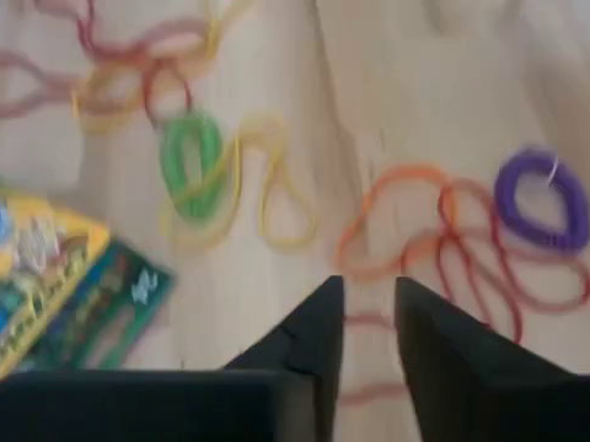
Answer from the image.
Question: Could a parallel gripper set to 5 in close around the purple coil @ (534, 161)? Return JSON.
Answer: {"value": true}

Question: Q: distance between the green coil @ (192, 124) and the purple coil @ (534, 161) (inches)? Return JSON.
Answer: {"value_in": 7.2}

